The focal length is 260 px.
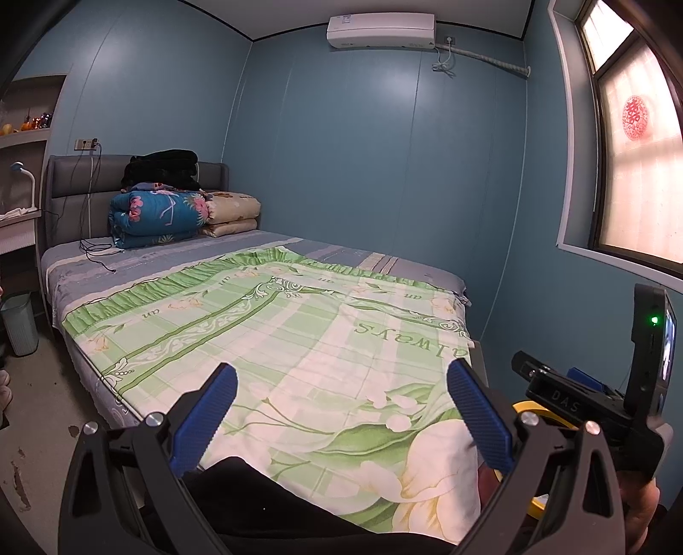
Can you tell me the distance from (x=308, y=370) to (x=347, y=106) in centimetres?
205.0

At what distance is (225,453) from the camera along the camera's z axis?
0.957 ft

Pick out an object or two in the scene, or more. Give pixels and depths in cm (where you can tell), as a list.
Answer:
- pale green waste basket [18, 322]
- green floral quilt [299, 341]: 64.5 cm
- window [636, 150]
- black cable [113, 270]

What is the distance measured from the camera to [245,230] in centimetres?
208.7

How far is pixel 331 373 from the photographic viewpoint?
541 millimetres

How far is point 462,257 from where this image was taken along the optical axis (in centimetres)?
174.2

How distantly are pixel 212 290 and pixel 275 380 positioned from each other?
1.730 feet

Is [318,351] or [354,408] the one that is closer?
[354,408]

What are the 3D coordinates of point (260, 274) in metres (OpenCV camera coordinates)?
(-0.341, -0.068, 1.068)

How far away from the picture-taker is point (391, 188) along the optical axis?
71.47 inches

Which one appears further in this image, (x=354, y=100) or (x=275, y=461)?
(x=354, y=100)

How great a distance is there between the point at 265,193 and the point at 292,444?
227.3 cm

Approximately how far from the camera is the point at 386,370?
574 mm

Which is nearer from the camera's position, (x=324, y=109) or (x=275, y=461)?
(x=275, y=461)

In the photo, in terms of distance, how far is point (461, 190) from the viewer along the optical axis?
1623mm

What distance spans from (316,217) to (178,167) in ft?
3.825

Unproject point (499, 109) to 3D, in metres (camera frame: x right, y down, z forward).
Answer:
(1.159, -1.330, 1.328)

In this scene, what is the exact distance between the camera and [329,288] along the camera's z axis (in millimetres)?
1011
